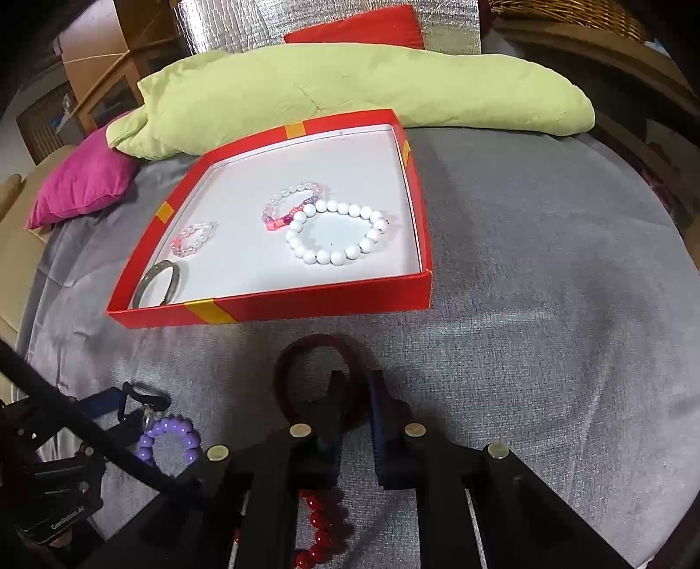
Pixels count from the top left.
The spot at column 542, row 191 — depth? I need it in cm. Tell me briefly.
It's roughly 19.0 cm from the lens.
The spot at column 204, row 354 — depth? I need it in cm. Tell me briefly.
It's roughly 15.3 cm from the lens.
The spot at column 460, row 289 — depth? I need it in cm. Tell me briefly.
It's roughly 14.6 cm from the lens.
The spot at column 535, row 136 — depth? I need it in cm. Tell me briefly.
It's roughly 25.5 cm from the lens.
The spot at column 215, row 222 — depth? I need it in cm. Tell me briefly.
It's roughly 22.7 cm from the lens.
